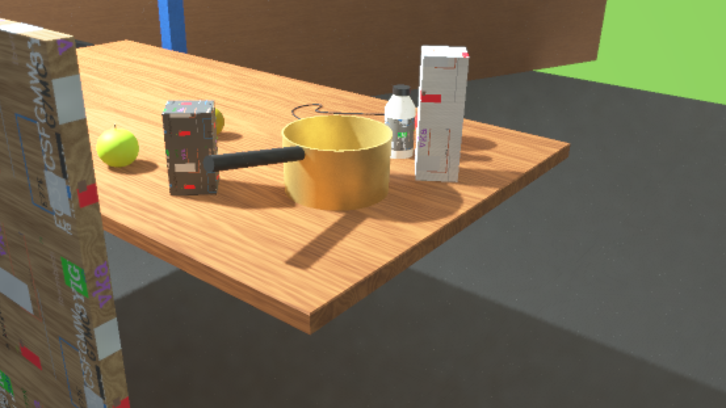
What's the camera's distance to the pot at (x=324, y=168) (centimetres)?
98.0 cm.
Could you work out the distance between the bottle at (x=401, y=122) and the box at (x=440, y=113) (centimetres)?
12.3 cm.
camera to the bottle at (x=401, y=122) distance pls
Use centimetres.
118.2 cm.
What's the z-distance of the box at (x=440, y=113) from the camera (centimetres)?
107.2 cm.
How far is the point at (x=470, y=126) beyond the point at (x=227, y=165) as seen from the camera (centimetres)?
51.7 cm.
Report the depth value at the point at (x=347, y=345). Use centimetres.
217.3 cm.
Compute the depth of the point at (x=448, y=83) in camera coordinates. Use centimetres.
105.1 cm.
